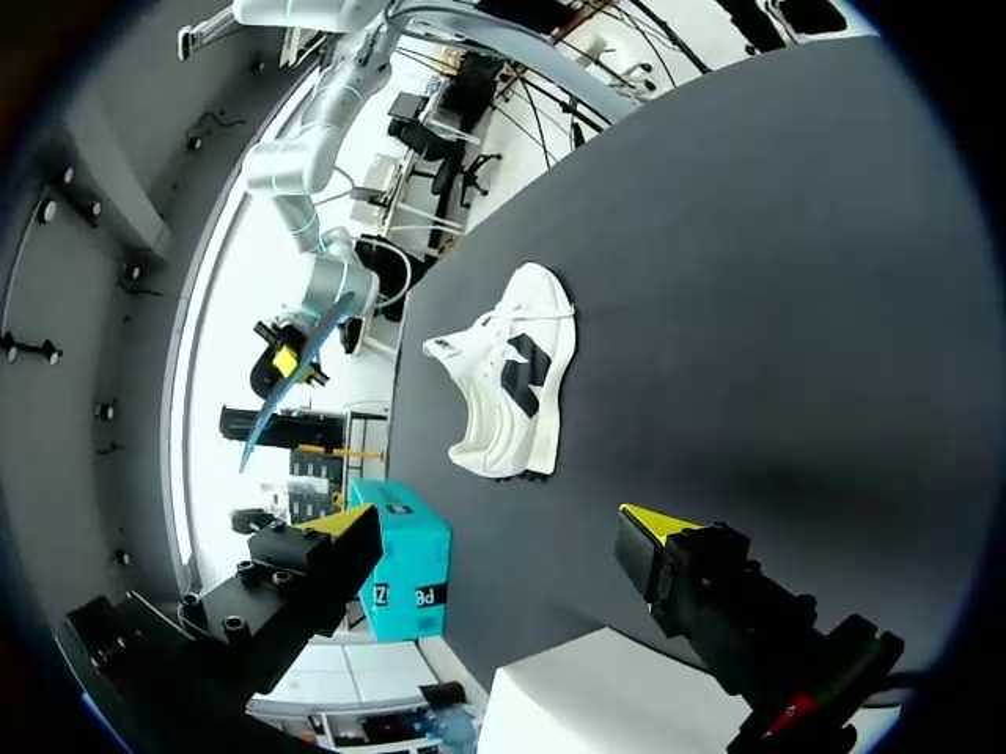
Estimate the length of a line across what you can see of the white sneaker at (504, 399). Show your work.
Physical size ≈ 21.1 cm
Edge pixels: (496, 307), (512, 476)
Apparent size = √((512 − 496)² + (476 − 307)²) = 170 px
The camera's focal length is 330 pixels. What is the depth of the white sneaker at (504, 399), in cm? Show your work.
Depth = focal length × physical size ÷ apparent size = 330 × 21.1 ÷ 170 = 41.0 cm
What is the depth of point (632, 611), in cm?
26.1
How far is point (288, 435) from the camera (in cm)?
214.7
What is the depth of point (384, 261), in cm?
233.3
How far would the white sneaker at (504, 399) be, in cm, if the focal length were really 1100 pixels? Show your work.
Depth = focal length × physical size ÷ apparent size = 1100 × 21.1 ÷ 170 = 136.5 cm
